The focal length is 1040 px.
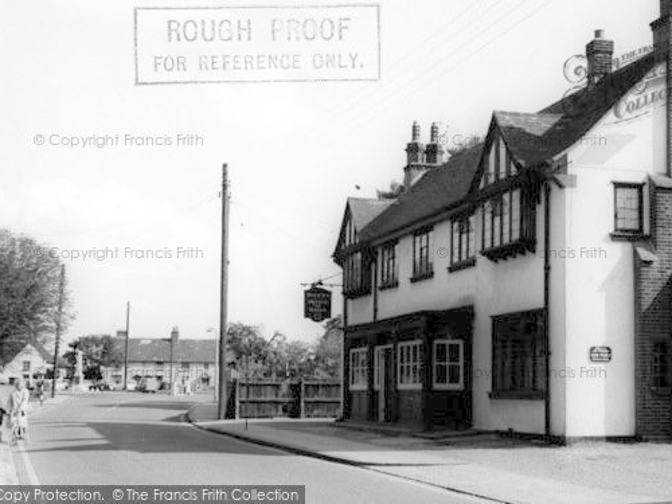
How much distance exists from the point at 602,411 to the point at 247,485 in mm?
10746

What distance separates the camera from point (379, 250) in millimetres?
36053

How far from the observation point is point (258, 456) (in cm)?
2193

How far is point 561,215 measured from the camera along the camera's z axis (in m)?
23.5

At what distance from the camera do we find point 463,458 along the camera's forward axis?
20547 mm

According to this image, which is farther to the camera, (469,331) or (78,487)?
(469,331)

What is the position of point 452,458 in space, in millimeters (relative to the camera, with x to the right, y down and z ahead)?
(2300, 4093, 20485)

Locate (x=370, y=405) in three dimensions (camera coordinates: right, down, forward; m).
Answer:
(1.12, 5.02, 33.96)

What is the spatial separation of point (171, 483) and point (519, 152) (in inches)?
515

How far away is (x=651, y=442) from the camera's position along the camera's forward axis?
22924mm

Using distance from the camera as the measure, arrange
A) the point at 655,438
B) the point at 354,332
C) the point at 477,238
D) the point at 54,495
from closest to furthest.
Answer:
the point at 54,495
the point at 655,438
the point at 477,238
the point at 354,332

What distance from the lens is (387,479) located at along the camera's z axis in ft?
56.5

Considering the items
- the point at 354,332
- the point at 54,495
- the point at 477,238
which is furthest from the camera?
the point at 354,332

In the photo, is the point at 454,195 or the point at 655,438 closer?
the point at 655,438

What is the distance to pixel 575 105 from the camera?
27007 millimetres

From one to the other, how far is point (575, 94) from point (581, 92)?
0.22 meters

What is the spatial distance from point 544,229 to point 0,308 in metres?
50.9

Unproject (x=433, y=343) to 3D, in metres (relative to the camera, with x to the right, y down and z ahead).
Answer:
(2.67, 2.51, 28.41)

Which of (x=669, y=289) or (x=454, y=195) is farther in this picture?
(x=454, y=195)

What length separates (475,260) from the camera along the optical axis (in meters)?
28.0

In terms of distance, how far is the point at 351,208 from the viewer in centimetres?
3925

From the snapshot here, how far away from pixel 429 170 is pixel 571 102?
11.8 metres

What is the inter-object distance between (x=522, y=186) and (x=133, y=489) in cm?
1346
